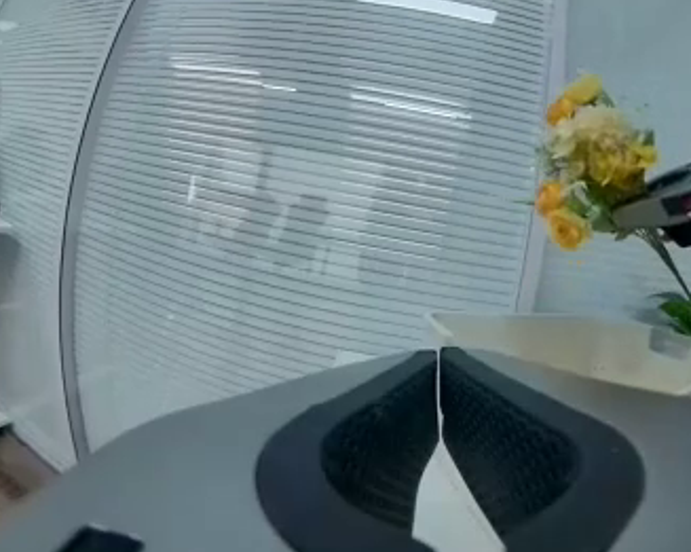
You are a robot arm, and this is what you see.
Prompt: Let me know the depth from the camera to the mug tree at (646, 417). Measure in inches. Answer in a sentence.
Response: No mug tree in view, so I can't say.

